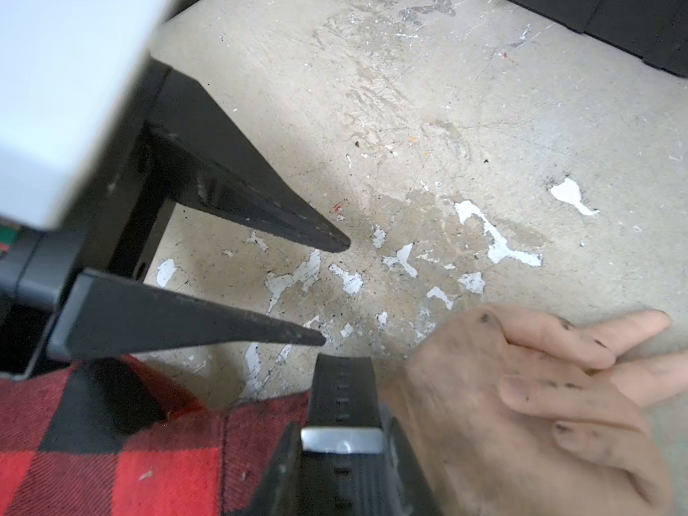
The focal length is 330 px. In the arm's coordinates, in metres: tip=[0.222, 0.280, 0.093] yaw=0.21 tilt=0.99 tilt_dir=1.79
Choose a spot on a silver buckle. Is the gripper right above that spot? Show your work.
Silver buckle: at (341, 439)
Going straight down, the gripper lands at: (339, 438)
Error right in the image ~ 0.000 m
Error up in the image ~ 0.000 m
Image right, in the arm's axes = (cos(yaw), sin(yaw)) = (cos(0.21), sin(0.21)) = (0.978, 0.208)
Image up, in the arm's axes = (-sin(yaw), cos(yaw)) = (-0.208, 0.978)
Move = error right * image right + error up * image up = 0.000 * (0.978, 0.208) + 0.000 * (-0.208, 0.978) = (0.000, 0.000) m
New position = tip + move = (0.222, 0.280) + (0.000, 0.000) = (0.222, 0.280) m
Length of the move = sqrt(0.000**2 + 0.000**2) = 0.000 m
Lined up (within 0.02 m)? 0.000 < 0.02, so yes
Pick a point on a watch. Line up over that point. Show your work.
Watch: at (343, 400)
Going straight down, the gripper lands at: (339, 438)
Error right in the image ~ 0.001 m
Error up in the image ~ 0.010 m
Image right, in the arm's axes = (cos(yaw), sin(yaw)) = (cos(0.21), sin(0.21)) = (0.978, 0.208)
Image up, in the arm's axes = (-sin(yaw), cos(yaw)) = (-0.208, 0.978)
Move = error right * image right + error up * image up = 0.001 * (0.978, 0.208) + 0.010 * (-0.208, 0.978) = (-0.001, 0.010) m
New position = tip + move = (0.222, 0.280) + (-0.001, 0.010) = (0.221, 0.290) m
Length of the move = sqrt((-0.001)**2 + 0.010**2) = 0.010 m
Lined up to begin with (within 0.02 m)? 0.010 < 0.02, so yes
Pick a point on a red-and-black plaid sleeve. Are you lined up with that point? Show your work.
Red-and-black plaid sleeve: at (72, 465)
Going straight down, the gripper lands at: (339, 438)
Error right in the image ~ -0.084 m
Error up in the image ~ -0.008 m
Image right, in the arm's axes = (cos(yaw), sin(yaw)) = (cos(0.21), sin(0.21)) = (0.978, 0.208)
Image up, in the arm's axes = (-sin(yaw), cos(yaw)) = (-0.208, 0.978)
Move = error right * image right + error up * image up = -0.084 * (0.978, 0.208) + (-0.008) * (-0.208, 0.978) = (-0.080, -0.025) m
New position = tip + move = (0.222, 0.280) + (-0.080, -0.025) = (0.142, 0.255) m
Length of the move = sqrt((-0.080)**2 + (-0.025)**2) = 0.084 m
Lined up (within 0.02 m)? 0.084 >= 0.02, so no
